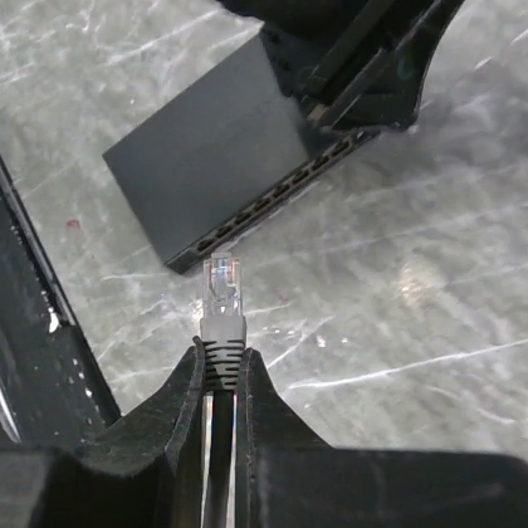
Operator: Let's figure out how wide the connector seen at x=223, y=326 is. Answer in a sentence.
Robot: Measured across, the connector seen at x=223, y=326 comes to 1.3 cm.
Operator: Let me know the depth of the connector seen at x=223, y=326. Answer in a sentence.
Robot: Along the camera's viewing axis, the connector seen at x=223, y=326 is 14.6 cm out.
